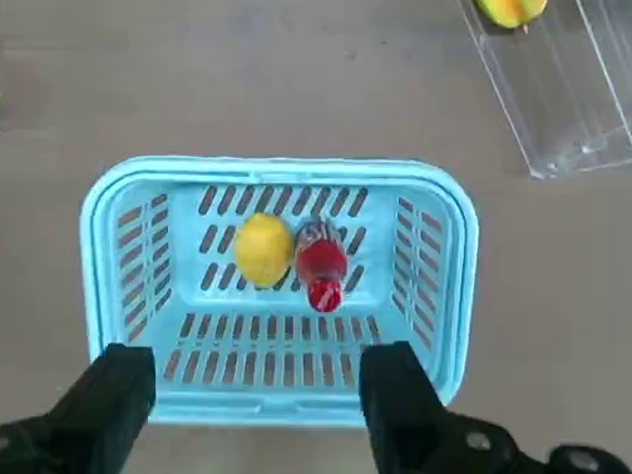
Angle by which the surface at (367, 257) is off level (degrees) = 1
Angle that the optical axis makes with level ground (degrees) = 74
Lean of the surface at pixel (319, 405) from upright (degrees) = 23
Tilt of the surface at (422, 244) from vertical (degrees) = 6
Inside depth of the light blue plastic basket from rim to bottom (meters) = 0.178
